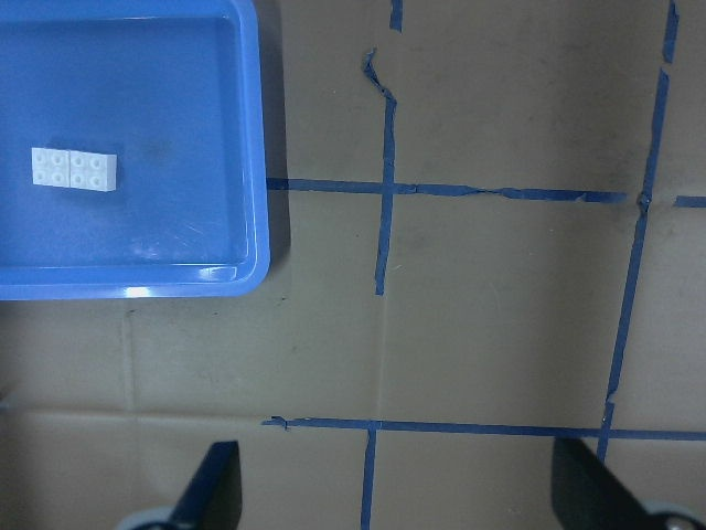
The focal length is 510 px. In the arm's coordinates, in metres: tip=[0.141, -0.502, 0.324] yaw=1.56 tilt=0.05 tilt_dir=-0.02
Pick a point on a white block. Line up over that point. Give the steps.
White block: at (50, 162)
Where the gripper would land: (368, 270)
Gap right in the image ~ -0.276 m
Gap up in the image ~ 0.105 m
Image right, in the arm's axes = (cos(yaw), sin(yaw)) = (cos(1.56), sin(1.56)) = (0.011, 1.000)
Image up, in the arm's axes = (-sin(yaw), cos(yaw)) = (-1.000, 0.011)
Move = gap right * image right + gap up * image up = -0.276 * (0.011, 1.000) + 0.105 * (-1.000, 0.011) = (-0.108, -0.275) m
Goal = tip + move = (0.141, -0.502) + (-0.108, -0.275) = (0.033, -0.777) m
Distance to move = sqrt((-0.108)**2 + (-0.275)**2) = 0.295 m
Lined up before the move (within 0.02 m)? 0.295 >= 0.02, so no
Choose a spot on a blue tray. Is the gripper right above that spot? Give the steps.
Blue tray: at (146, 82)
Where the gripper would land: (368, 270)
Gap right in the image ~ -0.192 m
Gap up in the image ~ 0.173 m
Image right, in the arm's axes = (cos(yaw), sin(yaw)) = (cos(1.56), sin(1.56)) = (0.011, 1.000)
Image up, in the arm's axes = (-sin(yaw), cos(yaw)) = (-1.000, 0.011)
Move = gap right * image right + gap up * image up = -0.192 * (0.011, 1.000) + 0.173 * (-1.000, 0.011) = (-0.175, -0.190) m
Goal = tip + move = (0.141, -0.502) + (-0.175, -0.190) = (-0.034, -0.692) m
Distance to move = sqrt((-0.175)**2 + (-0.190)**2) = 0.258 m
Lined up (within 0.02 m)? 0.258 >= 0.02, so no
